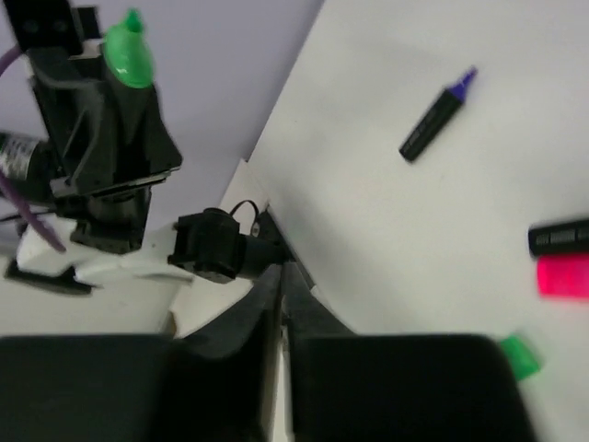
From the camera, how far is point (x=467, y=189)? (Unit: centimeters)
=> 31.3cm or so.
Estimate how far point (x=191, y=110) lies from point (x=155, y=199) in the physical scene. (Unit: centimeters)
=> Estimated: 20.0cm.
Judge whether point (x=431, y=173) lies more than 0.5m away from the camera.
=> no
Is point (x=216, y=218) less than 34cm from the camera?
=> no
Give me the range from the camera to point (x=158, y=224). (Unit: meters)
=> About 0.774m.
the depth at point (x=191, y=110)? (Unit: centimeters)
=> That's 66.5cm.
